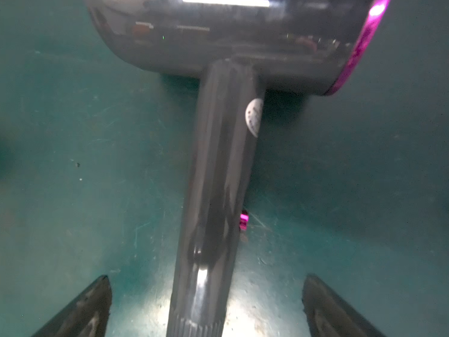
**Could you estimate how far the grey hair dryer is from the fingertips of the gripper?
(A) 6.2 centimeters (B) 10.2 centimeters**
(B)

